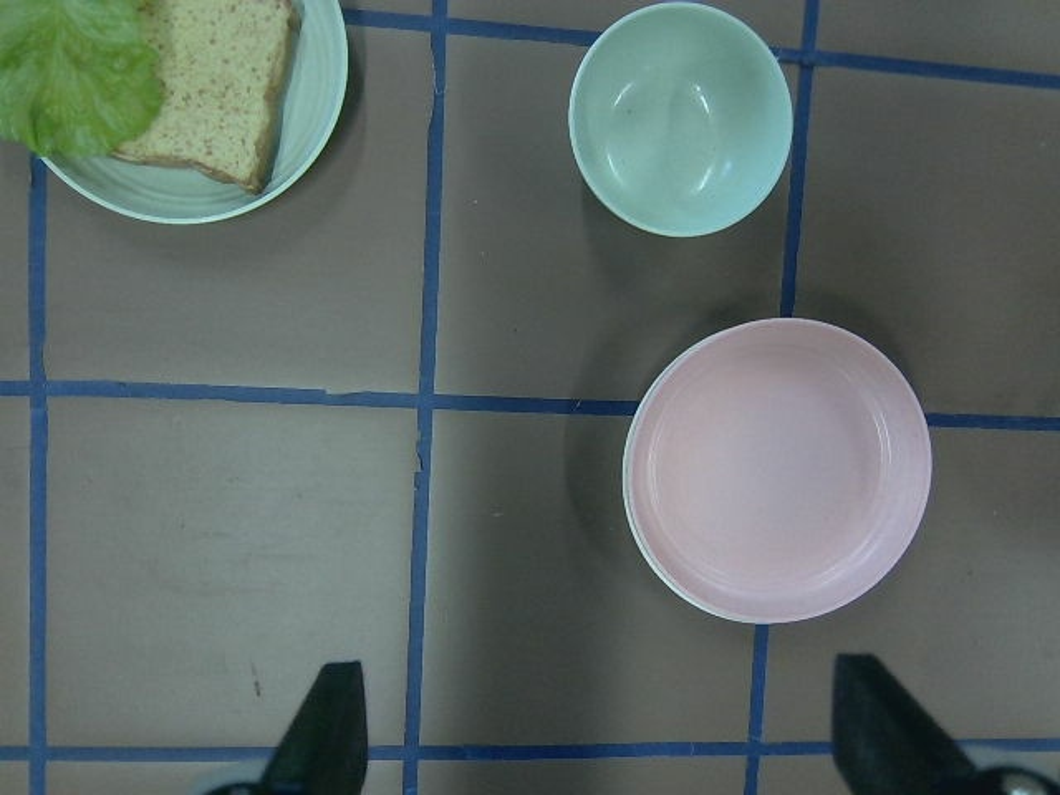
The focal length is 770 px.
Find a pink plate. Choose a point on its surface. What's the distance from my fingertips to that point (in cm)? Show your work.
Where the fingertips would meet: pixel (594, 675), depth ~ 16.0 cm
Pink plate: pixel (779, 462), depth ~ 52.7 cm
Forward = object depth - fingertip depth = 52.7 - 16.0 = 36.7 cm
Right of the fingertips ~ 15.5 cm
Down from the fingertips ~ -1.5 cm
Straight-line distance = sqrt(forward**2 + right**2 + down**2) = sqrt(36.7**2 + 15.5**2 + (-1.5)**2) = 39.9 cm
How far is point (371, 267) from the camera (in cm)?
50.1
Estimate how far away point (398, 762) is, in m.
0.526
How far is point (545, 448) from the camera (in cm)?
52.0
